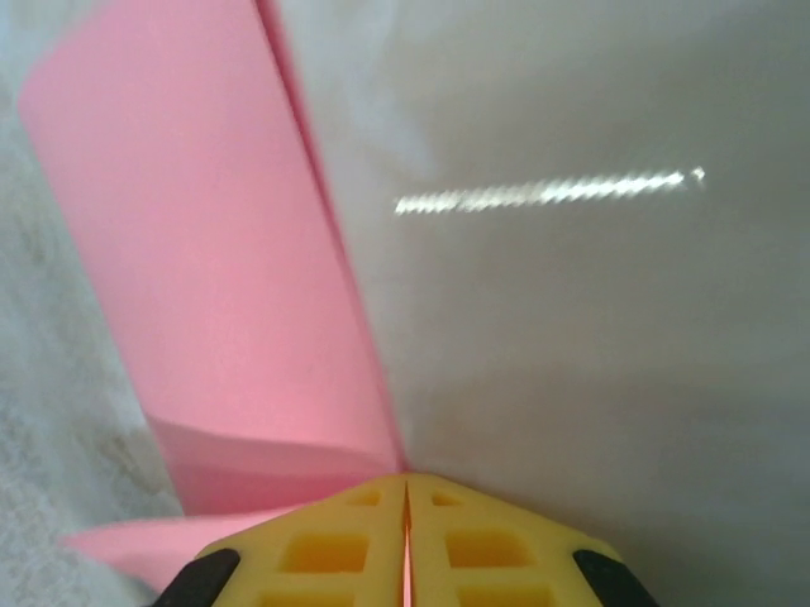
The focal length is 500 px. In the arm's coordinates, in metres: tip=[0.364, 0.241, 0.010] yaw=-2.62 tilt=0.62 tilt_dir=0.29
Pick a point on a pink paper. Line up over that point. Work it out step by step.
Pink paper: at (158, 119)
Spot straight below the gripper: (411, 494)
Offset right in the picture: about -0.062 m
Offset up in the picture: about 0.069 m
Picture right, in the arm's axes = (cos(yaw), sin(yaw)) = (cos(-2.62), sin(-2.62)) = (-0.867, -0.498)
Picture up, in the arm's axes = (-sin(yaw), cos(yaw)) = (0.498, -0.867)
Move = offset right * picture right + offset up * picture up = -0.062 * (-0.867, -0.498) + 0.069 * (0.498, -0.867) = (0.088, -0.029) m
Target = tip + move = (0.364, 0.241) + (0.088, -0.029) = (0.452, 0.212) m
Distance to move = sqrt(0.088^2 + (-0.029)^2) = 0.093 m
Lined up to begin with (within 0.02 m)? 0.093 >= 0.02, so no
